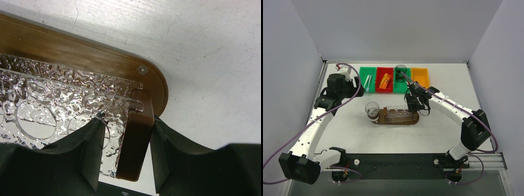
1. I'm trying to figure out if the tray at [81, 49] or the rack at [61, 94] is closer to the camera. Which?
rack
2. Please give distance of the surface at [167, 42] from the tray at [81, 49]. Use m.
0.105
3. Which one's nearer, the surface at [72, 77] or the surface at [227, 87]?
surface at [72, 77]
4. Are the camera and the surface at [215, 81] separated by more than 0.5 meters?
No.
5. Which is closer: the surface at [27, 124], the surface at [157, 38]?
surface at [27, 124]
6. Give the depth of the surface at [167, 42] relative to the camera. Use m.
0.202
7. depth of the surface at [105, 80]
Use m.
0.167
